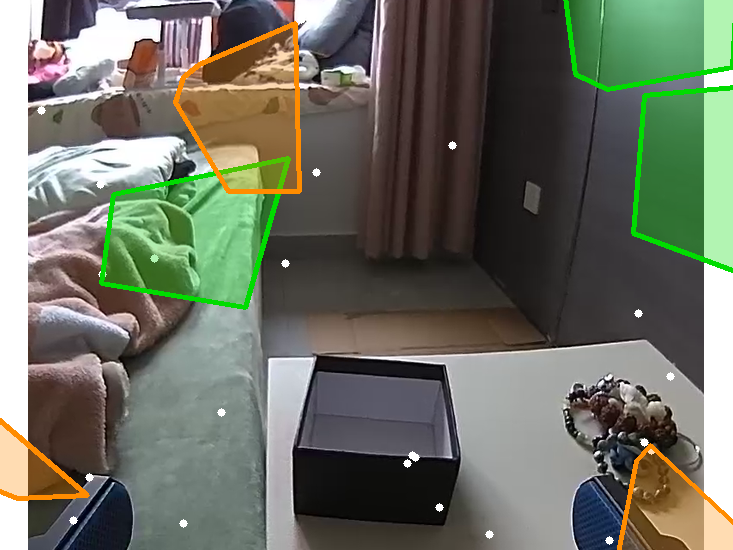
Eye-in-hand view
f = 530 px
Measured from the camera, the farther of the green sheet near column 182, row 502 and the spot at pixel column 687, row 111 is the spot at pixel column 687, row 111.
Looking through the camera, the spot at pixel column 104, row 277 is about 527 millimetres away.
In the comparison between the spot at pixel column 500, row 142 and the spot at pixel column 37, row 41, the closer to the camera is the spot at pixel column 500, row 142.
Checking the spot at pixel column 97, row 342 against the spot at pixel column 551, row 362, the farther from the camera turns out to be the spot at pixel column 551, row 362.
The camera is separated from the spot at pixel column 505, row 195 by 1765 millimetres.
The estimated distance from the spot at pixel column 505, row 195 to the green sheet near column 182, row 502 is 1619 millimetres.
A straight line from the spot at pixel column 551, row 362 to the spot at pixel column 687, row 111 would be 714 millimetres long.
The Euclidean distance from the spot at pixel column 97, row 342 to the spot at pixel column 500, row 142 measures 1624 millimetres.
